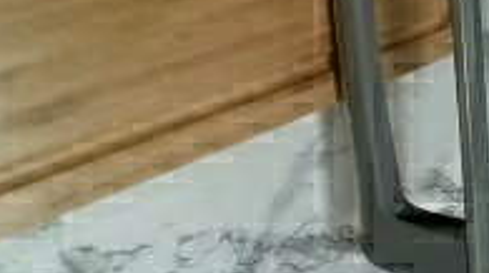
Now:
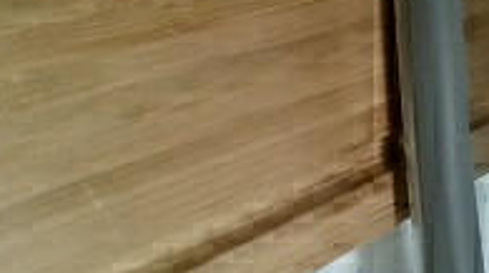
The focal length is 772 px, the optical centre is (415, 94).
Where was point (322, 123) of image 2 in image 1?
[288, 42]
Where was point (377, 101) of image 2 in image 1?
[323, 30]
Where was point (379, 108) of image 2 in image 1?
[325, 35]
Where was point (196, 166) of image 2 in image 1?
[216, 63]
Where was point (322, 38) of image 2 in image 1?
out of view
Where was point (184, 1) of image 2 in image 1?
out of view
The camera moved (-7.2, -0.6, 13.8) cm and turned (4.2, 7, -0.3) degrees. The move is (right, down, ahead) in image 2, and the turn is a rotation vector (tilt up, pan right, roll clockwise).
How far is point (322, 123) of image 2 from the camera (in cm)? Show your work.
Same point in image 1: (288, 42)
Lens distortion: small
With the camera's turn undone = (288, 42) rotated by (-4.2, -7, 0.3) degrees = (189, 97)
Disparity in x = 189 - 322 = -133 px
Pixels from centre = 189 - 415 = -226 px
Depth = (focal length * move right - pixels from centre * move ahead) / disparity = (772 * (-7.2) - (-226) * 13.8) / (-133) = (-5558.4 - (-3118.8)) / (-133) = -2439.6 / (-133) = 18.3 cm
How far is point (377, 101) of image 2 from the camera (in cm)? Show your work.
Same point in image 1: (323, 30)
Lens distortion: small
With the camera's turn undone = (323, 30) rotated by (-4.2, -7, 0.3) degrees = (226, 85)
Disparity in x = 226 - 377 = -151 px
Pixels from centre = 226 - 415 = -189 px
Depth = (focal length * move right - pixels from centre * move ahead) / disparity = (772 * (-7.2) - (-189) * 13.8) / (-151) = (-5558.4 - (-2608.2)) / (-151) = -2950.2 / (-151) = 19.5 cm
